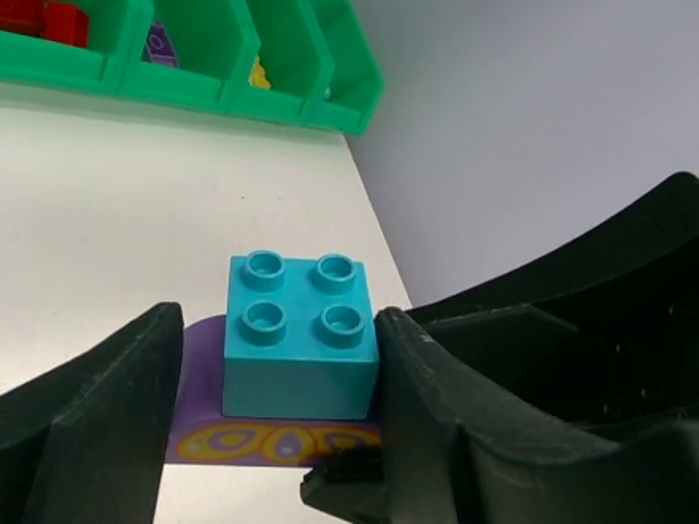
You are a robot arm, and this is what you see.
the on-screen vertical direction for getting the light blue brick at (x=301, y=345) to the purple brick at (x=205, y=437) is down
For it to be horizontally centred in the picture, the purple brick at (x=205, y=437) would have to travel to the right.
